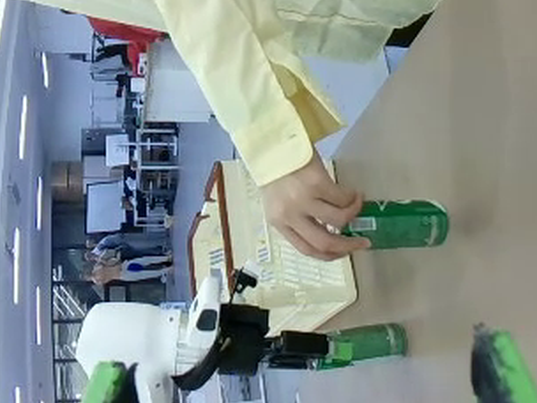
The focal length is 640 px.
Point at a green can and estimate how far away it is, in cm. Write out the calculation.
Location: (396, 223)
Endpoints: (395, 200), (395, 248)
Apparent span = 248 - 200 = 48 px
Physical span ~ 5.3 cm
Distance = focal length * physical span / apparent span = 640 * 5.3 / 48 = 70.7 cm
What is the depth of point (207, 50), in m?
0.598
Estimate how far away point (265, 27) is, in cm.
60.6
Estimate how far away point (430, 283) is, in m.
0.784
